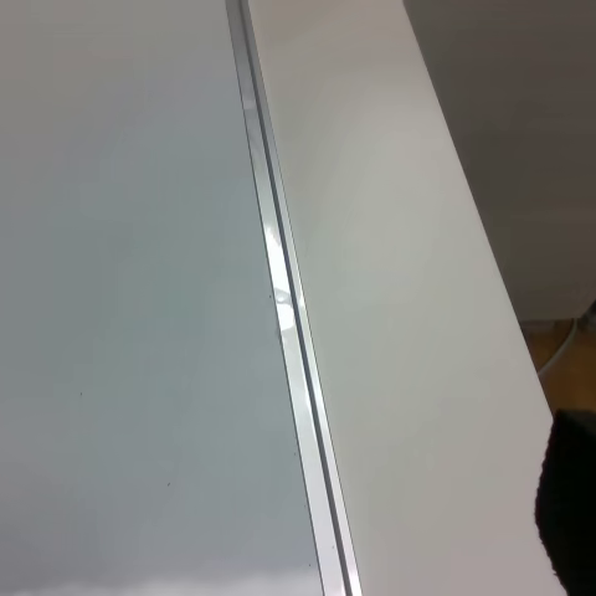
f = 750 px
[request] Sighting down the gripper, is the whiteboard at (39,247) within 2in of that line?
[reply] no
